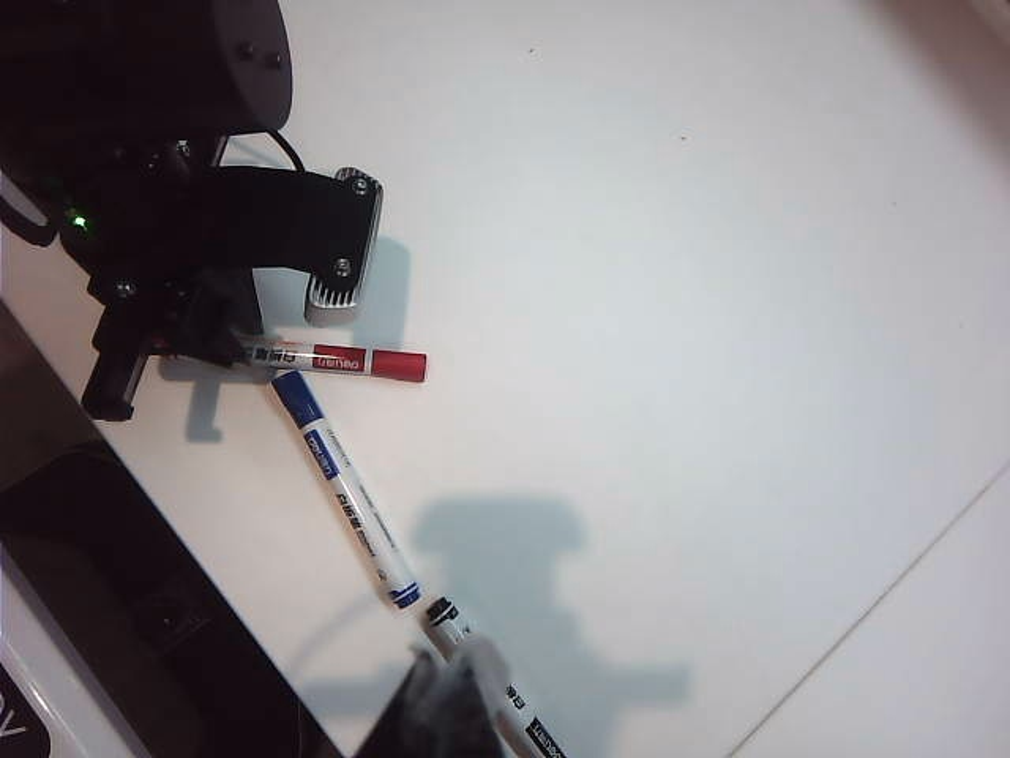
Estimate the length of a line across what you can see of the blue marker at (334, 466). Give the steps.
Real span ≈ 14.3 cm
Opposite edges: (284, 375), (411, 604)
Span in pixels = √((411 − 284)² + (604 − 375)²) = 262 px
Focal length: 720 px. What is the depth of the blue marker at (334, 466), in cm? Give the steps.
Distance = focal length × real span ÷ span in pixels = 720 × 14.3 ÷ 262 = 39.3 cm
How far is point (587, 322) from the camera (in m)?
0.452
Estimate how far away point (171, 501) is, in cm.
38.7
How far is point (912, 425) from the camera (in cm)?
47.8
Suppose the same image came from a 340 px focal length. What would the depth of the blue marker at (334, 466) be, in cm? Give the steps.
Distance = focal length × real span ÷ span in pixels = 340 × 14.3 ÷ 262 = 18.6 cm
